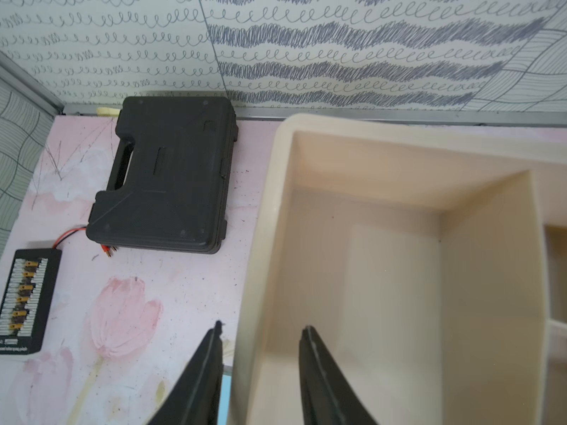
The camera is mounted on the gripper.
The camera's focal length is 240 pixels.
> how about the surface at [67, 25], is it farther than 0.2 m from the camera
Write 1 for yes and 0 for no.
1
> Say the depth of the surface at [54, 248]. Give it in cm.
35.3 cm
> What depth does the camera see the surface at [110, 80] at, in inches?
15.9 in
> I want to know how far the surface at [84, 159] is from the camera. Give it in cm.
40.8 cm
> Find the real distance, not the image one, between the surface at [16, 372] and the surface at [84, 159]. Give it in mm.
326 mm
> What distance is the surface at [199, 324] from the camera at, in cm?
33.8 cm
